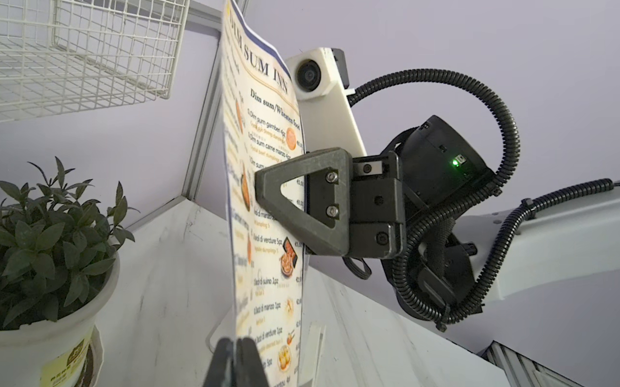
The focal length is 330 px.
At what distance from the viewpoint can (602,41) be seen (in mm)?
594

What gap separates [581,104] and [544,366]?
48.0cm

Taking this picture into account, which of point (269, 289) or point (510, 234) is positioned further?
point (510, 234)

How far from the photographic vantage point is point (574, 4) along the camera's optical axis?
585 mm

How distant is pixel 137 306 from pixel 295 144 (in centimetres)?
38.6

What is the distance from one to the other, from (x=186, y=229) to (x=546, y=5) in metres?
0.715

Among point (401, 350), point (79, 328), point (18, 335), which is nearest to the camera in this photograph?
point (18, 335)

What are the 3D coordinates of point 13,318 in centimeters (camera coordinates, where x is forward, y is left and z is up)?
(21.6, 22.7, -9.2)

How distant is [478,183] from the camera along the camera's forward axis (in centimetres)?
29.3

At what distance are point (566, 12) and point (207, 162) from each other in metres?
0.698

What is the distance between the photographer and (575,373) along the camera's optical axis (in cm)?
77.4

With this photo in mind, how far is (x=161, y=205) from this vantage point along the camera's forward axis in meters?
0.696

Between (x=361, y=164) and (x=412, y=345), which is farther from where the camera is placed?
(x=412, y=345)

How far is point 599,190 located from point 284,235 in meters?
0.289

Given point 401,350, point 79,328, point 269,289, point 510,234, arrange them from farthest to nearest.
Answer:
point 401,350 → point 510,234 → point 79,328 → point 269,289

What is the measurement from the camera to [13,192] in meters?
0.245

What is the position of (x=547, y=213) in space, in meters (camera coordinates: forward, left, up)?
(0.331, -0.196, -0.014)

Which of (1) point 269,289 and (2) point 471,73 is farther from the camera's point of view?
(2) point 471,73

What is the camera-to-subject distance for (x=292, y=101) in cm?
22.2

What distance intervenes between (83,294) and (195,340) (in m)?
0.232

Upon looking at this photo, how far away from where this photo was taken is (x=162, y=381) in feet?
1.261

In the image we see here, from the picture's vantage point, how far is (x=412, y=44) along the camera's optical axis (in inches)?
25.02

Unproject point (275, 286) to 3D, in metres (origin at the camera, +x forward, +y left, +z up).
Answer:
(0.183, 0.020, -0.048)
